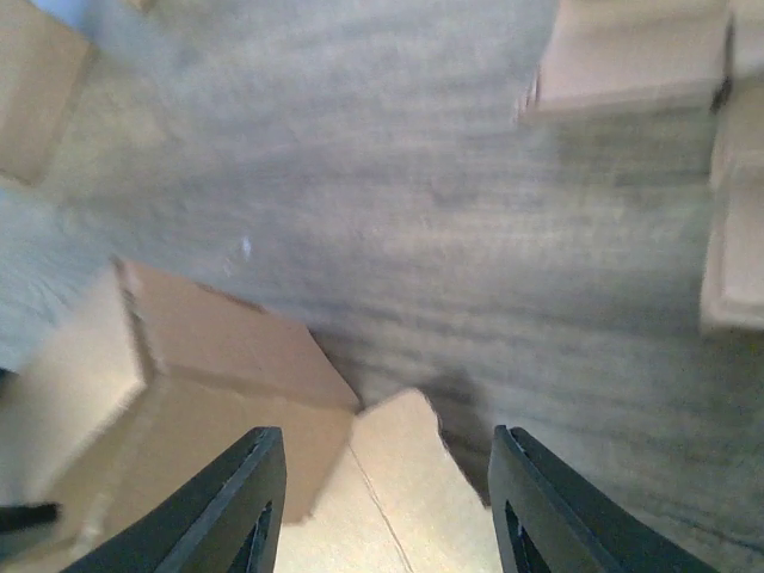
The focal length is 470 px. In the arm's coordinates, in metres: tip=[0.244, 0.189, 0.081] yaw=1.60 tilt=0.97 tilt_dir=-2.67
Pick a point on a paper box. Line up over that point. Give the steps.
Paper box: at (616, 59)
Going straight down, the gripper lands at: (505, 465)
Error right in the image ≈ 0.059 m
Error up in the image ≈ 0.123 m
Image right, in the arm's axes = (cos(yaw), sin(yaw)) = (cos(1.60), sin(1.60)) = (-0.029, 1.000)
Image up, in the arm's axes = (-sin(yaw), cos(yaw)) = (-1.000, -0.029)
Move = error right × image right + error up × image up = 0.059 × (-0.029, 1.000) + 0.123 × (-1.000, -0.029) = (-0.125, 0.055) m
Goal = tip + move = (0.244, 0.189) + (-0.125, 0.055) = (0.119, 0.244) m
Distance to move = √((-0.125)² + 0.055²) = 0.137 m
Lined up already (within 0.02 m)? 0.137 ≥ 0.02, so no
